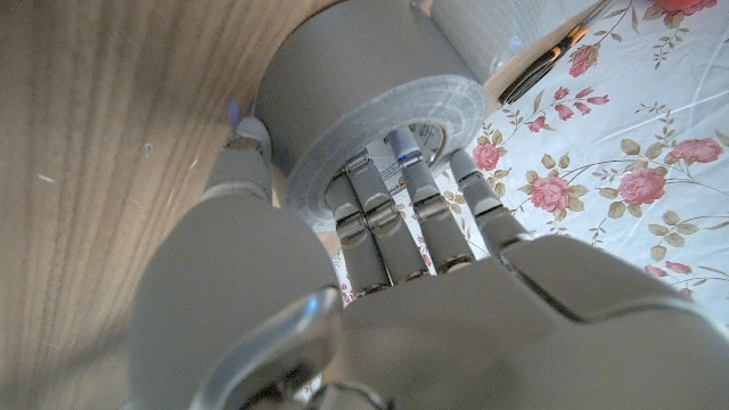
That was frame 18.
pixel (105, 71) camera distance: 8.9 cm
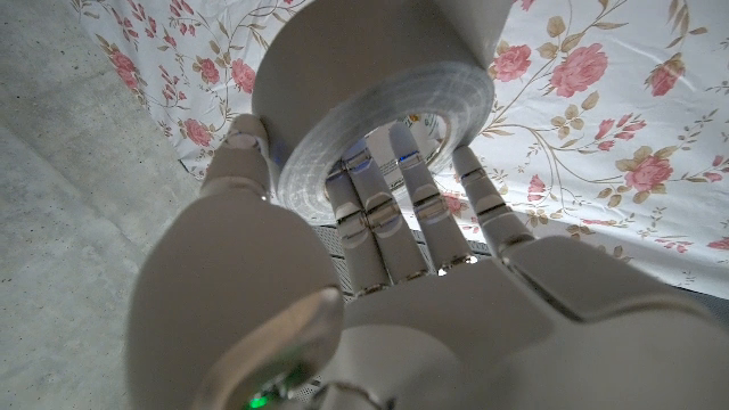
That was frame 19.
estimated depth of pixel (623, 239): 49.0 cm
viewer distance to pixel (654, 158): 38.8 cm
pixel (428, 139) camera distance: 13.1 cm
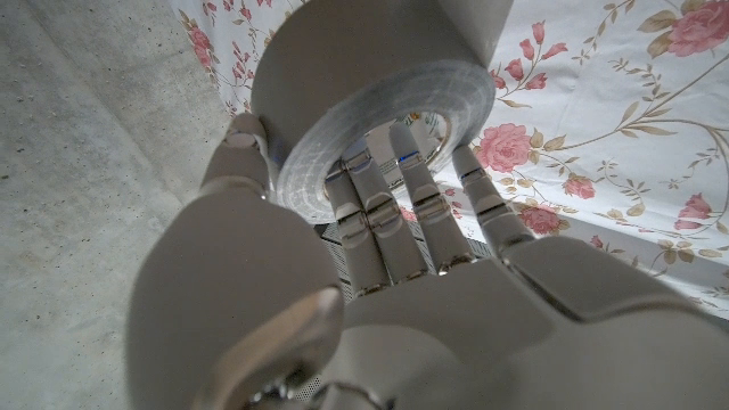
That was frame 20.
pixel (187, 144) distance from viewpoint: 76.5 cm
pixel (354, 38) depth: 8.4 cm
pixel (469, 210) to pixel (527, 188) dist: 11.5 cm
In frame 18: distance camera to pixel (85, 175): 11.4 cm
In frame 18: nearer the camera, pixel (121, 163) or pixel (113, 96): pixel (113, 96)
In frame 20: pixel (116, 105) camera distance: 61.3 cm
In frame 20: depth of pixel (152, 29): 64.3 cm
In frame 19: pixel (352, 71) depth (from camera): 8.3 cm
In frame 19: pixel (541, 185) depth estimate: 46.3 cm
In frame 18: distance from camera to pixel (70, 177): 11.1 cm
